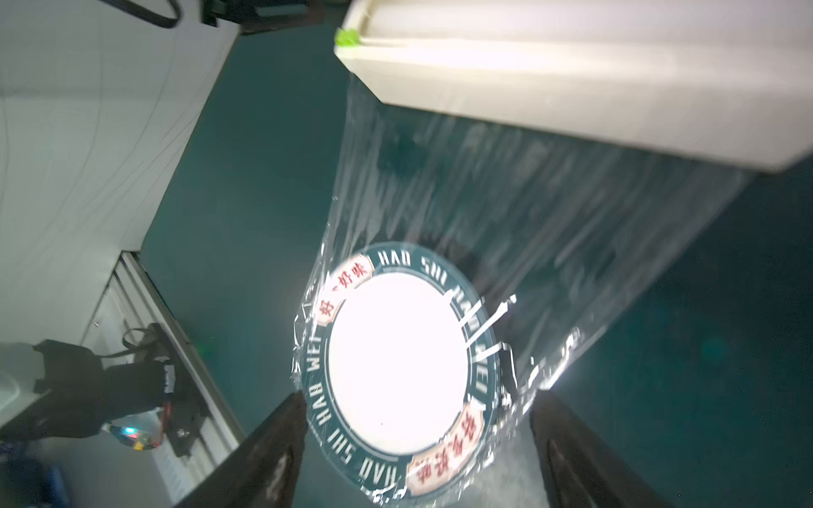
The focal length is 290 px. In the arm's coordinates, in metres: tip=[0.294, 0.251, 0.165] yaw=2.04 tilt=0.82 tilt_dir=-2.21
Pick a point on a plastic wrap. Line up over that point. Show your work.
Plastic wrap: pixel (537, 225)
Spot straight below the gripper: (494, 367)
Error right in the picture ≈ 0.041 m
Error up in the picture ≈ 0.105 m
Picture right, in the arm's axes = (cos(yaw), sin(yaw)) = (cos(2.04), sin(2.04)) = (-0.452, 0.892)
Picture up, in the arm's axes = (-sin(yaw), cos(yaw)) = (-0.892, -0.452)
Move = error right × picture right + error up × picture up = 0.041 × (-0.452, 0.892) + 0.105 × (-0.892, -0.452) = (-0.112, -0.011) m
New position = tip + move = (0.294, 0.251) + (-0.112, -0.011) = (0.182, 0.240) m
Length of the move = √((-0.112)² + (-0.011)²) = 0.113 m
Lined up before the move (within 0.02 m)? 0.113 ≥ 0.02, so no
